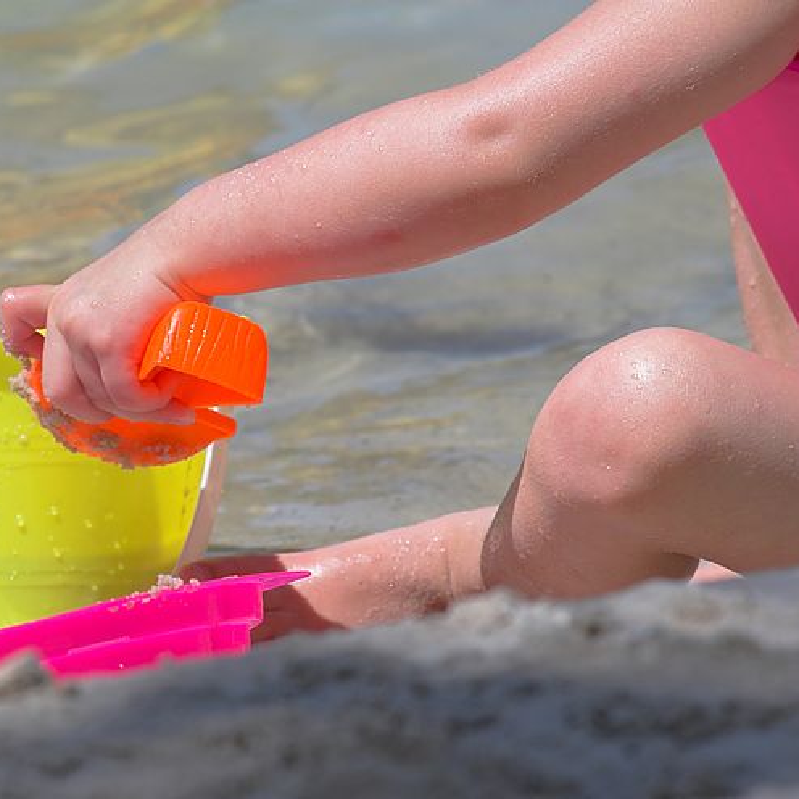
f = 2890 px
[request] Guess how far the surface at (194, 712) is from the lens.
[reply] 772 millimetres
[request] Is the yellow bucket @ (13, 488) less than 1800 millimetres from the camera?
[reply] Yes
[request] Determine whether the surface at (638, 123) is positioned farther from the camera than the surface at (456, 556).
[reply] No
[request] Find the distance between the yellow bucket @ (13, 488) and the orange scoop @ (198, 385).
[reply] 178 millimetres
